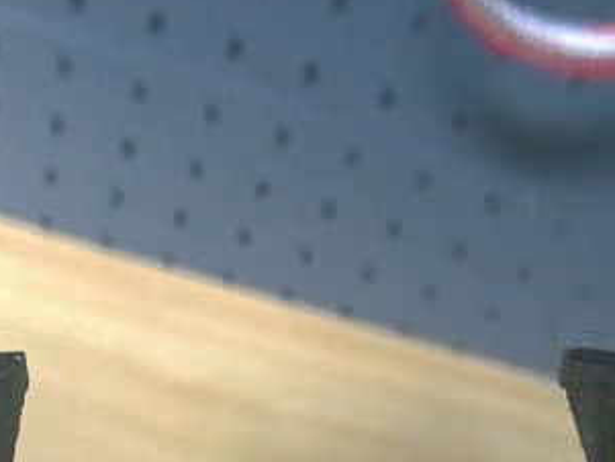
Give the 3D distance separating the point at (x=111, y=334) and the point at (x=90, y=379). 2.1 cm
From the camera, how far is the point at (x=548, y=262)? 29.2 cm
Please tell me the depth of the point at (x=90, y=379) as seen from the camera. 26.8 cm
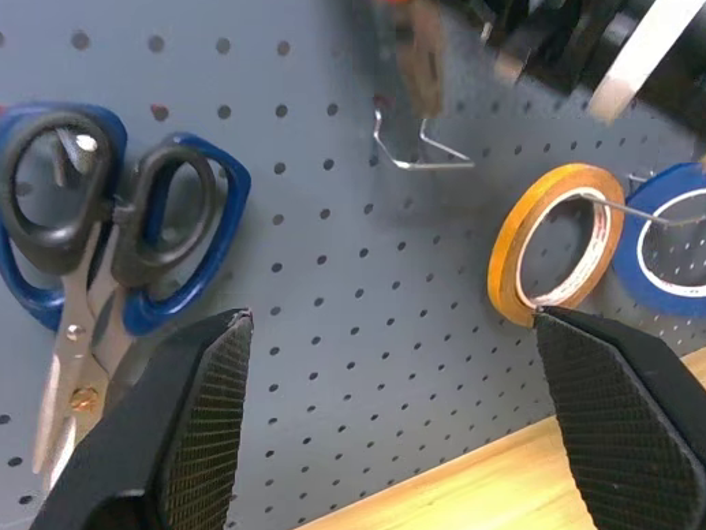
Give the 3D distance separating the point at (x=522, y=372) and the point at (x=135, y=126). 33.0 cm
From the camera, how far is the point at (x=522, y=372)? 41.2 cm
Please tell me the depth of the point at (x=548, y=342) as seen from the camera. 10.5 cm
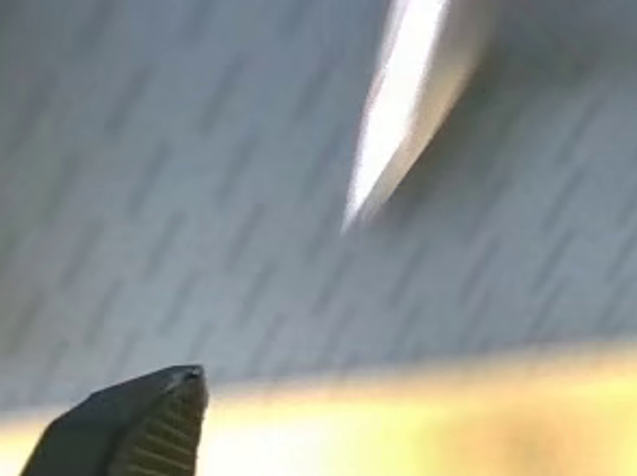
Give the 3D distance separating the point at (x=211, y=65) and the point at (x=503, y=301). 12.7 cm
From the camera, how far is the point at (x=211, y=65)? 22.3 cm
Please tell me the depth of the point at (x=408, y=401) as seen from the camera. 28.6 cm
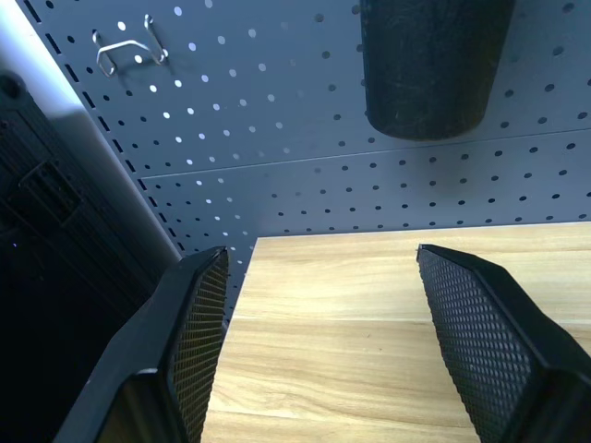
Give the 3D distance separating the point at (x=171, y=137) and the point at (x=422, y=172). 23.6 cm
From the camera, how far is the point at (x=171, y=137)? 34.9 cm
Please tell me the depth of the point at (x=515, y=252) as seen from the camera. 31.3 cm
